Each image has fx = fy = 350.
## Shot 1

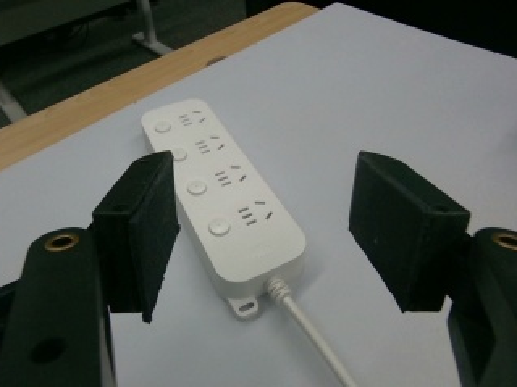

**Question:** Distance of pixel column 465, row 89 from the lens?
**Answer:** It's 16.7 inches away.

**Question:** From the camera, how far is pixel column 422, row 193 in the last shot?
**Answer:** 3.4 inches from the camera.

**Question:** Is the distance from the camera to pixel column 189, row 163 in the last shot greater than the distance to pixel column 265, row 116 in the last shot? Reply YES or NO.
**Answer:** NO

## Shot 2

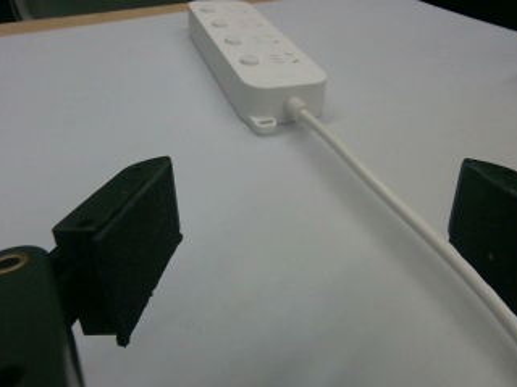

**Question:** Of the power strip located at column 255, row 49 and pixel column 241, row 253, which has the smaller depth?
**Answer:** Pixel column 241, row 253 is nearer the lens.

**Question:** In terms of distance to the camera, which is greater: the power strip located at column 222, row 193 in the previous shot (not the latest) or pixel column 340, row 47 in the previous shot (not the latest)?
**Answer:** Pixel column 340, row 47 in the previous shot (not the latest) is the farther one.

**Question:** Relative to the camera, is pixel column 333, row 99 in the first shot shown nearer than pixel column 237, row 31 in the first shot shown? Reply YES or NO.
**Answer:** YES

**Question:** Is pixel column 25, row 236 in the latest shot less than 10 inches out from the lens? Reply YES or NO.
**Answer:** YES

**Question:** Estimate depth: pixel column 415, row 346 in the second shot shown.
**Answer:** The camera is 5.7 inches from pixel column 415, row 346 in the second shot shown.

